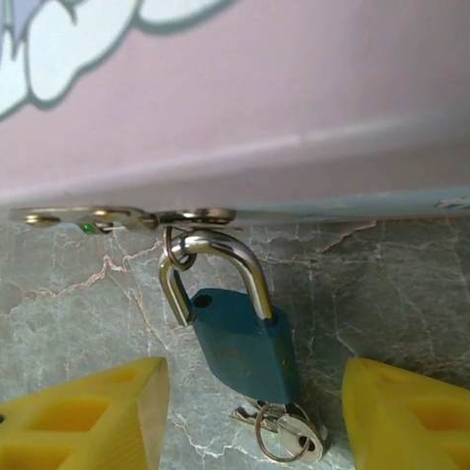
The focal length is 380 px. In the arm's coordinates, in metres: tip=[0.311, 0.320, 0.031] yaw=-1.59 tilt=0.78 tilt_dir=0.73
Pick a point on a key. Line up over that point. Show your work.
Key: at (284, 431)
Spot straight below the gripper: (258, 375)
Offset right in the image ≈ -0.001 m
Offset up in the image ≈ -0.018 m
Image right, in the arm's axes = (cos(yaw), sin(yaw)) = (cos(-1.59), sin(-1.59)) = (-0.019, -1.000)
Image up, in the arm's axes = (-sin(yaw), cos(yaw)) = (1.000, -0.019)
Move = offset right × image right + offset up × image up = -0.001 × (-0.019, -1.000) + (-0.018) × (1.000, -0.019) = (-0.018, 0.001) m
New position = tip + move = (0.311, 0.320) + (-0.018, 0.001) = (0.293, 0.321) m
Distance to move = √((-0.018)² + 0.001²) = 0.018 m
Lined up to begin with (within 0.02 m)? 0.018 < 0.02, so yes
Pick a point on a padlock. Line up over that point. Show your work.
Padlock: at (238, 338)
Spot straight below the gripper: (258, 375)
Offset right in the image ≈ 0.002 m
Offset up in the image ≈ 0.011 m
Image right, in the arm's axes = (cos(yaw), sin(yaw)) = (cos(-1.59), sin(-1.59)) = (-0.019, -1.000)
Image up, in the arm's axes = (-sin(yaw), cos(yaw)) = (1.000, -0.019)
Move = offset right × image right + offset up × image up = 0.002 × (-0.019, -1.000) + 0.011 × (1.000, -0.019) = (0.011, -0.002) m
New position = tip + move = (0.311, 0.320) + (0.011, -0.002) = (0.322, 0.318) m
Distance to move = √(0.011² + (-0.002)²) = 0.011 m
Lined up to begin with (within 0.02 m)? 0.011 < 0.02, so yes
